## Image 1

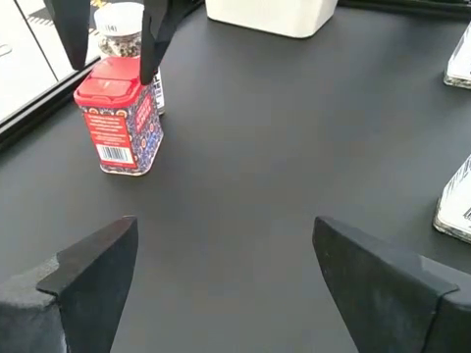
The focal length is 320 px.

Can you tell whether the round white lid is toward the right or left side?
left
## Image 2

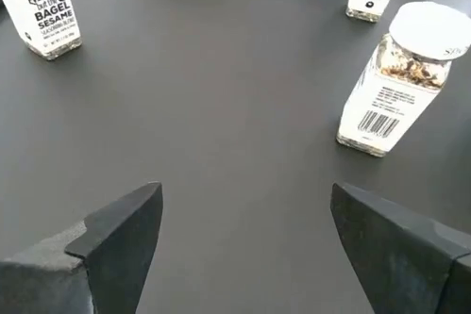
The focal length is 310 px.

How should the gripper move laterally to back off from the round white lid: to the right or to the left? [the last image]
left
